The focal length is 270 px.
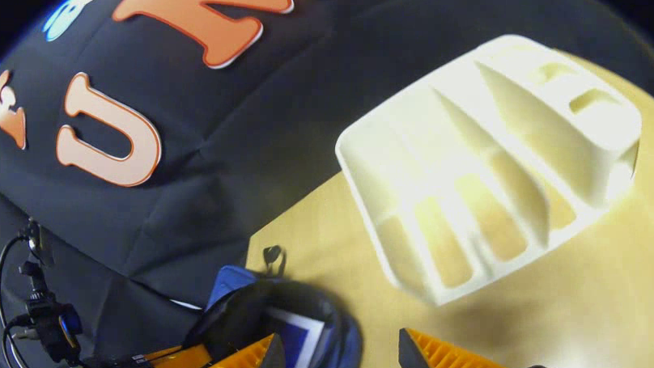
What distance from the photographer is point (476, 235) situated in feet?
1.007

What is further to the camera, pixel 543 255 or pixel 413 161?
pixel 413 161

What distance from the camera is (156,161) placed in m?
0.507

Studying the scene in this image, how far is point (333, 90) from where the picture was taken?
49.4 cm

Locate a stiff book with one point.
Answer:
(298,348)

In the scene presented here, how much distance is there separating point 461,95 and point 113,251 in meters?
0.968

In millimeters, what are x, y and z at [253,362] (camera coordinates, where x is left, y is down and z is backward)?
(35, 93, -91)

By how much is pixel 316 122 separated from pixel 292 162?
13.4 cm

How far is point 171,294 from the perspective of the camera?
24.40 inches

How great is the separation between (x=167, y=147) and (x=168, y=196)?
0.162m

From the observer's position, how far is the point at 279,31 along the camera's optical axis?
0.382 m

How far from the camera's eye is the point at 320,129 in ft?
1.843

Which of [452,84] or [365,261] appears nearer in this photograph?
[452,84]

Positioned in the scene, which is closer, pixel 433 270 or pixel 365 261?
pixel 433 270

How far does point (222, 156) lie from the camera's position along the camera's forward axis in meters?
0.564

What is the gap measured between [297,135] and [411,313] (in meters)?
0.454

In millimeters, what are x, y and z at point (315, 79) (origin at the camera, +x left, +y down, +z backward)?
(22, -231, -468)

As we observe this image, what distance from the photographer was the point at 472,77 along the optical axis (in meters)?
0.292
